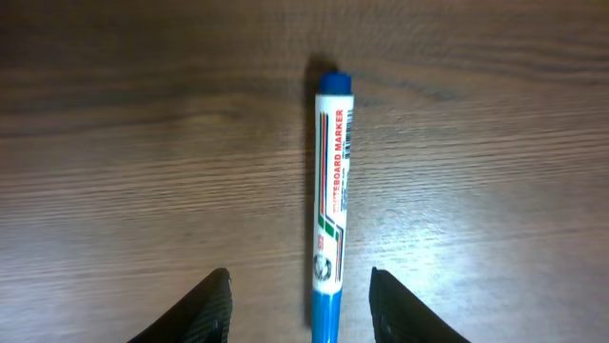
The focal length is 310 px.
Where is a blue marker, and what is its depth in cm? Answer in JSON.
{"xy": [331, 191], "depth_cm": 13.5}
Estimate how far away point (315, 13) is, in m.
0.13
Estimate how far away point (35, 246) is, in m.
0.15
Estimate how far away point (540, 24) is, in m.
0.14
